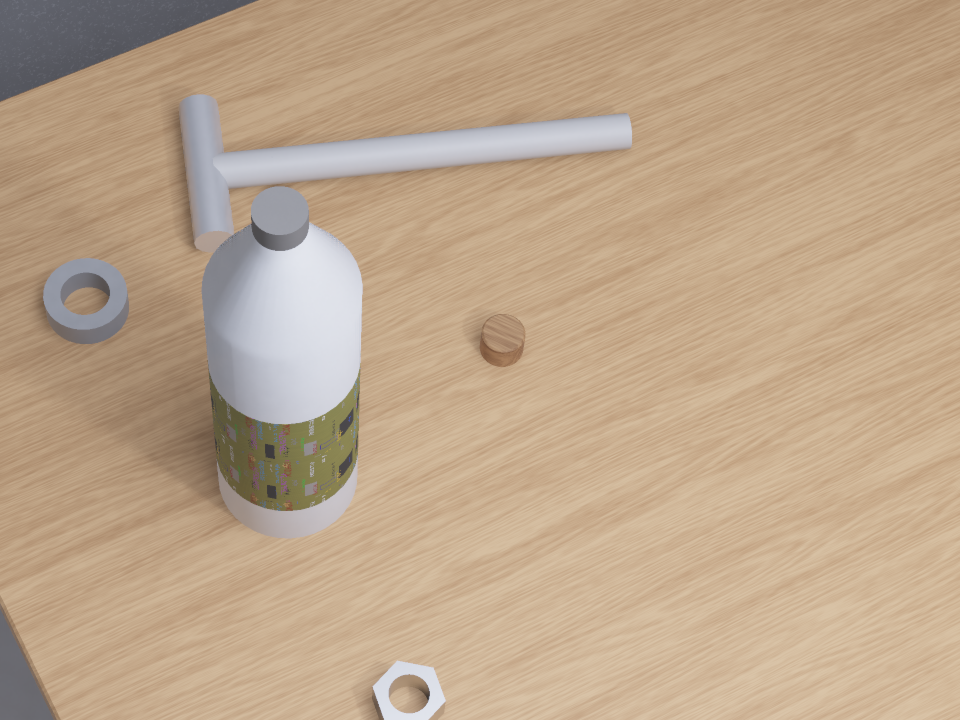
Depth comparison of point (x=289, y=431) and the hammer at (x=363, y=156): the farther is the hammer at (x=363, y=156).
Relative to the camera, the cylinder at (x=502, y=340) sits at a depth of 1.53m.
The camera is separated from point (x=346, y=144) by 1.59m.
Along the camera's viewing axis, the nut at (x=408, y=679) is 1.42m out.
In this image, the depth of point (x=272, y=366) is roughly 1.28m.
